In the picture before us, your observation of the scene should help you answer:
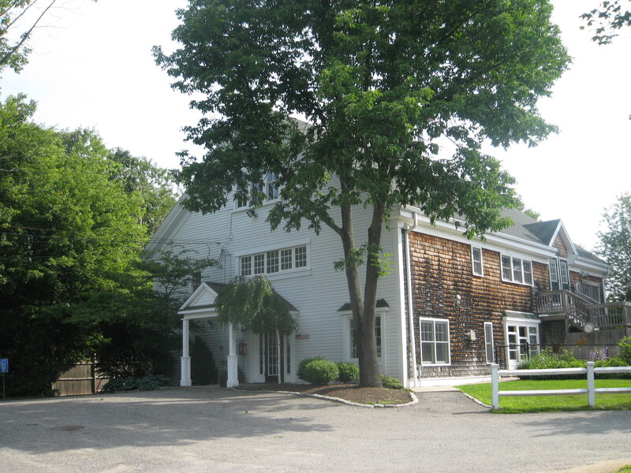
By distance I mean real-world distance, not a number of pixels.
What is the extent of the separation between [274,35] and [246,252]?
9.79m

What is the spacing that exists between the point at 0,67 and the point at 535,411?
1589 centimetres

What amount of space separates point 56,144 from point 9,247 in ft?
28.8

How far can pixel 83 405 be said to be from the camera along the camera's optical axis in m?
16.0

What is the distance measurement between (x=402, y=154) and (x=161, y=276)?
12.7 metres

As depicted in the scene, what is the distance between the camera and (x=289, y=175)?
18297 mm

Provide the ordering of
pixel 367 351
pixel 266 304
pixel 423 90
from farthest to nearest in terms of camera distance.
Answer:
pixel 266 304 > pixel 367 351 > pixel 423 90

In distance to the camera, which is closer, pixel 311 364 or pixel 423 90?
pixel 423 90

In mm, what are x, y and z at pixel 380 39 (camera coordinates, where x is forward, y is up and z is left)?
(15977, 5032, -1664)

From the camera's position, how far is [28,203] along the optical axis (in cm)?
2456

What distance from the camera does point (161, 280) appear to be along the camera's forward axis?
25.4 meters

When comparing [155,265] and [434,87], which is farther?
[155,265]

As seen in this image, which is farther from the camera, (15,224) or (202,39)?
(15,224)

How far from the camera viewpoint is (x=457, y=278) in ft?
76.2

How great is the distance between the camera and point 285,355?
23047mm

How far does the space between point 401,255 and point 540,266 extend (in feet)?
36.8

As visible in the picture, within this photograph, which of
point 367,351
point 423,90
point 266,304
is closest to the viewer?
point 423,90

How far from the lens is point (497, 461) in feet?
28.9

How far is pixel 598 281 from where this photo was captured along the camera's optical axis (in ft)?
115

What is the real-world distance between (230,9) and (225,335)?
502 inches

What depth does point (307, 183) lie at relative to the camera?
647 inches

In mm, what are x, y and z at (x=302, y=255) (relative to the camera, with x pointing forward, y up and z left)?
(23594, -730, 491)

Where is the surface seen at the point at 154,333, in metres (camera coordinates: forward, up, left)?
(24.94, -3.86, 6.44)
